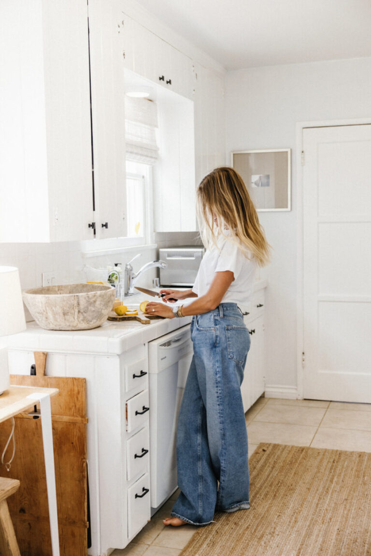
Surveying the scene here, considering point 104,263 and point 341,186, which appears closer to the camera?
point 104,263

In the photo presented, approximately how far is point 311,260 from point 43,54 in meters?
2.74

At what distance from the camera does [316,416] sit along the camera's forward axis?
4184mm

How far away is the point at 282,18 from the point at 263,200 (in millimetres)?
1468

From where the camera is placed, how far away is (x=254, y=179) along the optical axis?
4523mm

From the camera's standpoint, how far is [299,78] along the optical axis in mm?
4371

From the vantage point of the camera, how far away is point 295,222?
175 inches

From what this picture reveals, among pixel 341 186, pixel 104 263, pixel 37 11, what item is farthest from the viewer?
pixel 341 186

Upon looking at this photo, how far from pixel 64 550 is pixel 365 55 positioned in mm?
3658

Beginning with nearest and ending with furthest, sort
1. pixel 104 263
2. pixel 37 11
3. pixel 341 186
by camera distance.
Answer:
pixel 37 11, pixel 104 263, pixel 341 186

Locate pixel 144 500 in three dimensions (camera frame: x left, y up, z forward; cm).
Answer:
(18, -96, 255)

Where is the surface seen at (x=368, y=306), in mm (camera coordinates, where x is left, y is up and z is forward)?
(-1344, -208, 4348)

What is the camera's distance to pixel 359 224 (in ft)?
14.1

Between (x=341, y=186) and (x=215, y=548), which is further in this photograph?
(x=341, y=186)

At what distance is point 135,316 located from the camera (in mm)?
2643

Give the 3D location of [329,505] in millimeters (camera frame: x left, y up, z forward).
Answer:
(-697, -1099, 2859)

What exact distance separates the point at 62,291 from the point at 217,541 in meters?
1.29

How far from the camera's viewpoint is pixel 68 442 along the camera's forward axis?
2334 mm

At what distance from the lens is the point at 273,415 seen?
13.8 feet

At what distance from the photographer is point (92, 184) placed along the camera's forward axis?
268 centimetres

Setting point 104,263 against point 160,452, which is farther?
point 104,263

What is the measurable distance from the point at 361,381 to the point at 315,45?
2.42 metres

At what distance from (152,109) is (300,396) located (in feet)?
7.94
